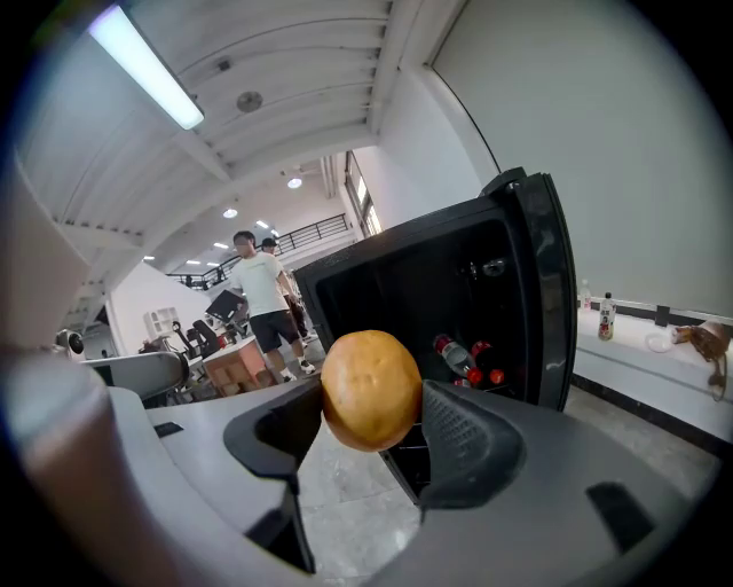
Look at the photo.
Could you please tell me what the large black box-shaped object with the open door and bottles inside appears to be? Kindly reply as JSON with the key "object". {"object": "small fridge"}
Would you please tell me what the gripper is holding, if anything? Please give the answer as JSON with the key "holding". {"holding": "a round, orange-yellow fruit"}
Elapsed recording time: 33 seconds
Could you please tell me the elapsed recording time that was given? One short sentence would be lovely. The elapsed recording time is 33 seconds.
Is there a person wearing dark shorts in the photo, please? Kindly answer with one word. Yes
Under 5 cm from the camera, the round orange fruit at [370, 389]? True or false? False.
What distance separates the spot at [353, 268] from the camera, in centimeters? 28.6 cm.
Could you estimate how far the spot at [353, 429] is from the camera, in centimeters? 7.9 cm.
